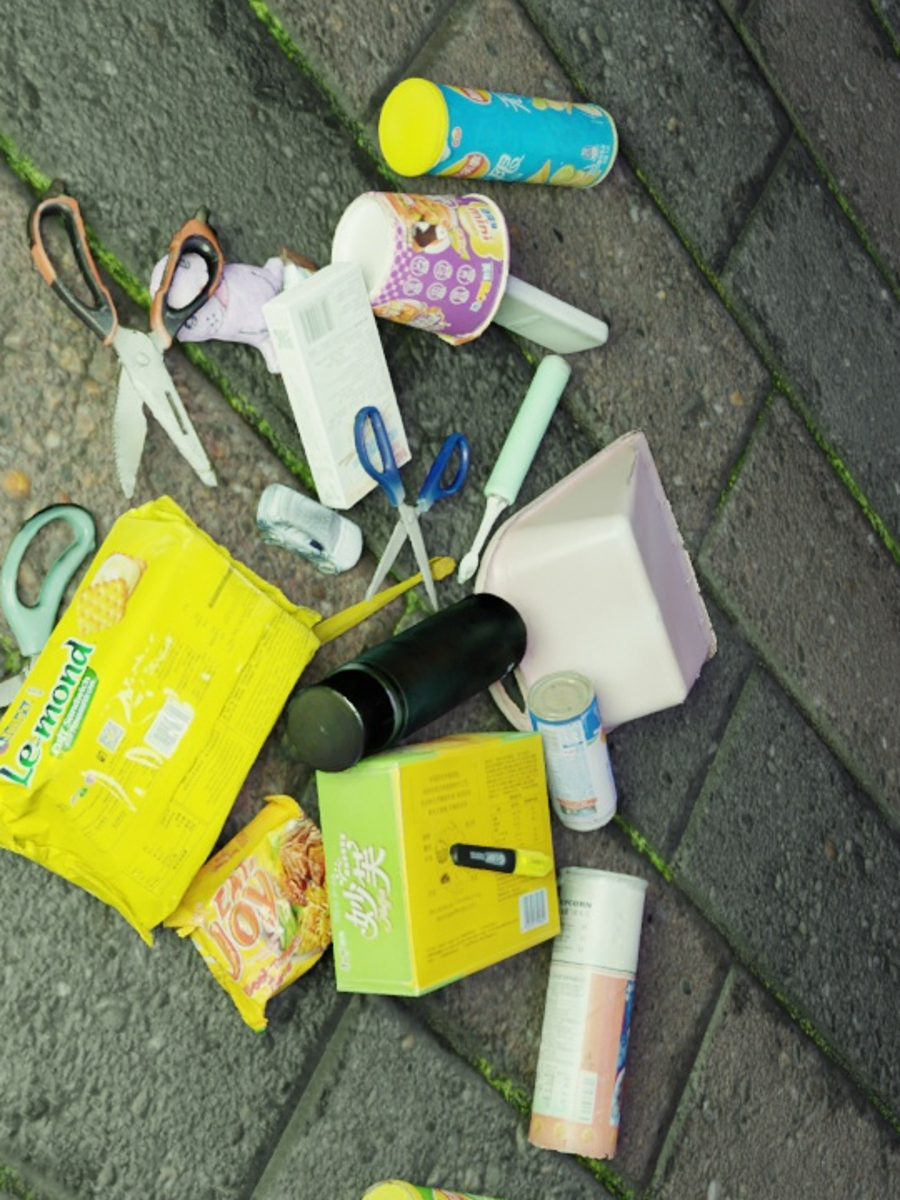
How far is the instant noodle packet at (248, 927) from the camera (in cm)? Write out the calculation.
Edges: (318, 828), (207, 968)
Real span across the line of sight ≈ 12.0 cm
Span in pixels = √((318 - 207)² + (968 - 828)²) = 179 px
Focal length ≈ 1530 px
Depth = focal length × real span / span in pixels = 1530 × 12.0 / 179 = 102.6 cm
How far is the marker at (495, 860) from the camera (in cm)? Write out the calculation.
Edges: (450, 854), (554, 867)
Real span across the line of sight ≈ 7.4 cm
Span in pixels = √((554 - 450)² + (867 - 854)²) = 105 px
Depth = focal length × real span / span in pixels = 1530 × 7.4 / 105 = 107.8 cm
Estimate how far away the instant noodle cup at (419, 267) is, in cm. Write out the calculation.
Edges: (330, 258), (509, 258)
Real span across the line of sight ≈ 13.2 cm
Span in pixels = 509 - 330 = 179 px
Depth = focal length × real span / span in pixels = 1530 × 13.2 / 179 = 112.8 cm
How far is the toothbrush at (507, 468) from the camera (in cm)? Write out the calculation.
Edges: (560, 356), (461, 582)
Real span across the line of sight ≈ 20.0 cm
Span in pixels = √((560 - 461)² + (582 - 356)²) = 247 px
Depth = focal length × real span / span in pixels = 1530 × 20.0 / 247 = 123.9 cm
